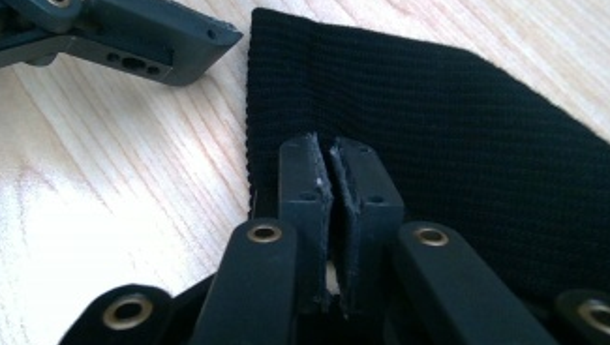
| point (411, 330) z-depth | 6.7 cm |
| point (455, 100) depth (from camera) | 10.3 cm |
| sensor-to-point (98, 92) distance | 12.2 cm |
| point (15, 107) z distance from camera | 11.9 cm |
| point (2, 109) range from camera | 11.8 cm |
